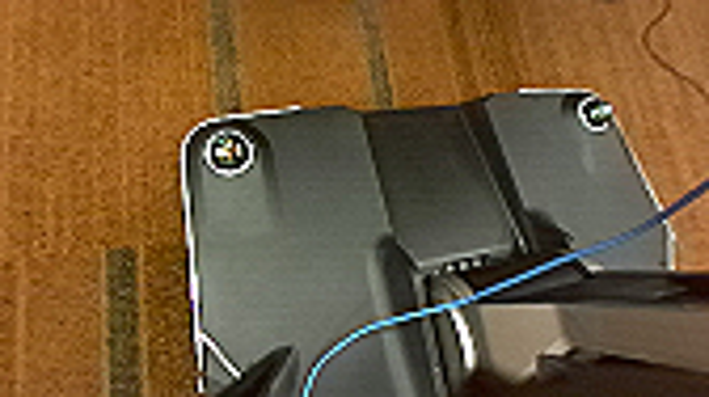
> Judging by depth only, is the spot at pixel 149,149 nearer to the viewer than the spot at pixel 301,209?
no
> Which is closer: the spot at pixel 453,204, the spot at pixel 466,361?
spot at pixel 466,361
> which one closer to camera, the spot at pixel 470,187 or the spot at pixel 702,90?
spot at pixel 470,187
